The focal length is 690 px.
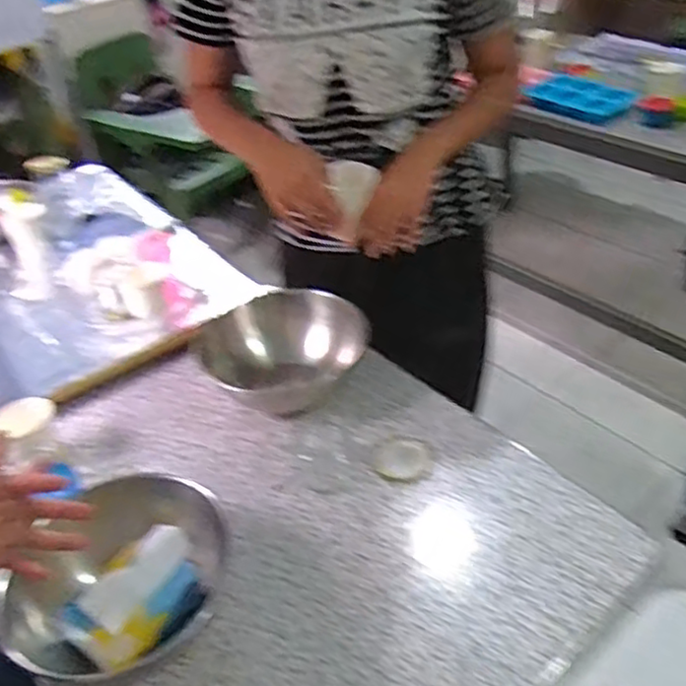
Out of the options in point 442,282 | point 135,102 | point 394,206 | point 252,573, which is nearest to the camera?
point 252,573

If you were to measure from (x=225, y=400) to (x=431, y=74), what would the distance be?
21.15 inches

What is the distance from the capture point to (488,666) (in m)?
0.675

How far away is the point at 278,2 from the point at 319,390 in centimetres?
50.4

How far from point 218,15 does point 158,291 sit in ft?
1.366

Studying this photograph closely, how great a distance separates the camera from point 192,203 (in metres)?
2.153

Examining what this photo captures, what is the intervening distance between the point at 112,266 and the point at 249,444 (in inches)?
16.37

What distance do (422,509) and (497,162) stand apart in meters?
1.847

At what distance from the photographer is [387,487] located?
2.819ft

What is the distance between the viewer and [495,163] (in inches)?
94.55

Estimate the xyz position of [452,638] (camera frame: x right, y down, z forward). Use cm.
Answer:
(11.1, 29.8, 70.2)

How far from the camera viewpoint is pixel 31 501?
0.601 meters

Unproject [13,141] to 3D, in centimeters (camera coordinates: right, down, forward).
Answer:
(-107.4, -65.7, 225.0)

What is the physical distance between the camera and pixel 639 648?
0.632 m

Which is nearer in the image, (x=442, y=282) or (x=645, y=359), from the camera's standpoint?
(x=442, y=282)

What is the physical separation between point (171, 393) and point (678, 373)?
4.163 feet

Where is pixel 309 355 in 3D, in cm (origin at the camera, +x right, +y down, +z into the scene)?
(-4.8, 1.8, 100.8)

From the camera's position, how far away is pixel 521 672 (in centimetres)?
66.6

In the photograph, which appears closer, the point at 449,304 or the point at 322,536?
the point at 322,536

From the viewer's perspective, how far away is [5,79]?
83.04 inches

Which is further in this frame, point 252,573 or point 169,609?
point 252,573

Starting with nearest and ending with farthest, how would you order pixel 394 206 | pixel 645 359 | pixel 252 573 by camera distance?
pixel 252 573 → pixel 394 206 → pixel 645 359

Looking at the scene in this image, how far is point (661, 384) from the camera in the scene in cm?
172.5
